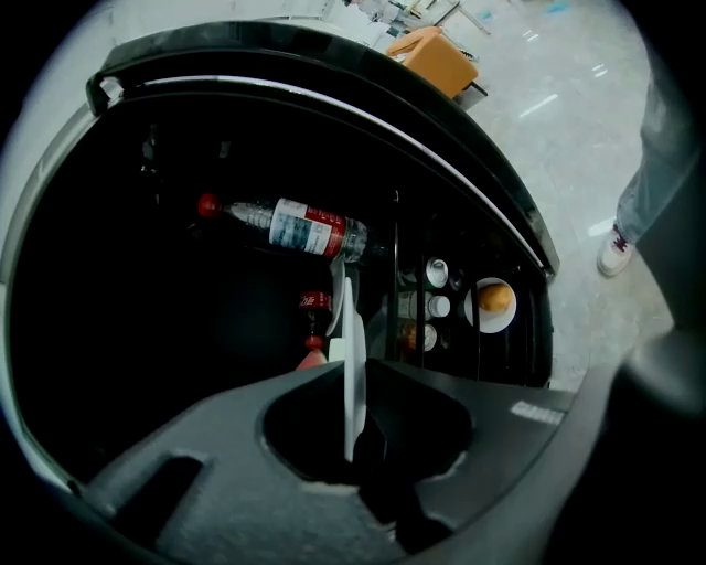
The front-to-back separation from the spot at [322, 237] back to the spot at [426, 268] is 10.6 centimeters.
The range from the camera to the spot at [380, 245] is 23.6 centimeters.
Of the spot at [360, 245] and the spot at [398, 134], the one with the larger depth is the spot at [360, 245].
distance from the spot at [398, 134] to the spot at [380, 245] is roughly 14.2 centimeters
